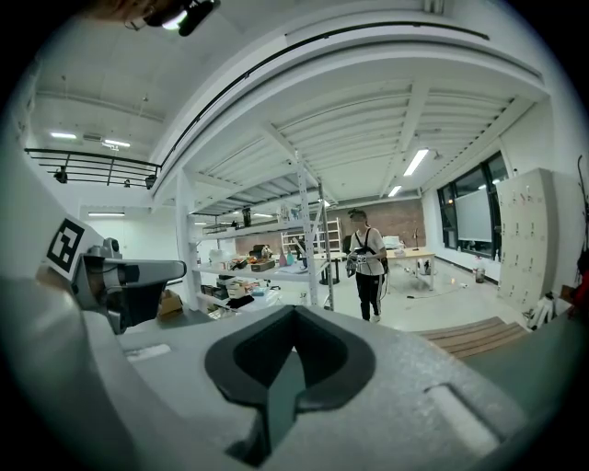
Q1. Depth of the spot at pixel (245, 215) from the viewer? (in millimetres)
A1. 1257

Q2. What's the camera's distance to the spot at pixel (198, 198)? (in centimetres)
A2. 366.7

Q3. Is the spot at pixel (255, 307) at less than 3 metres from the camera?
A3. Yes.

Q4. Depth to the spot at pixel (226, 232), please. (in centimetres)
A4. 136.2

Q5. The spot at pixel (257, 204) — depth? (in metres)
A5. 1.866

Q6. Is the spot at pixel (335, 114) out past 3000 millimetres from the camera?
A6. No.

